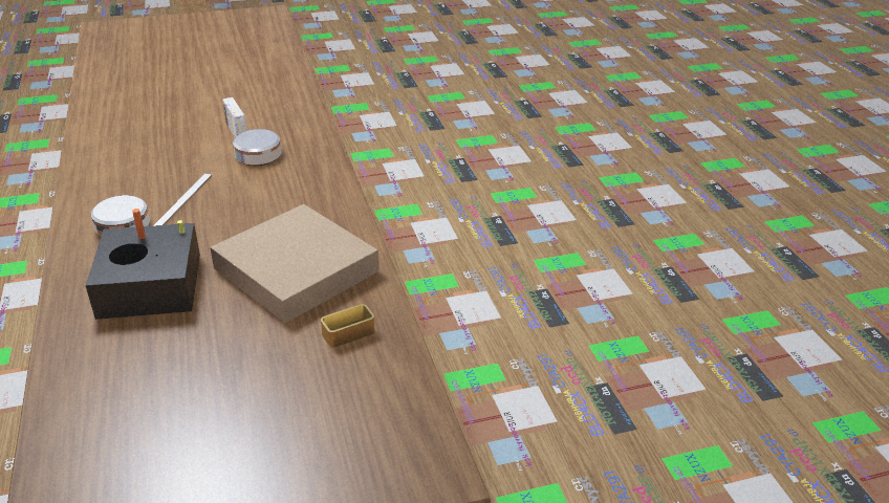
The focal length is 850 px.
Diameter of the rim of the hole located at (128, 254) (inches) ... 2
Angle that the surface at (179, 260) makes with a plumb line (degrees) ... 90
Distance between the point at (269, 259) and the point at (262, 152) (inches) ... 14
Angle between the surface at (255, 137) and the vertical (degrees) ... 90
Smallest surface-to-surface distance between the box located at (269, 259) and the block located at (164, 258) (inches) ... 1
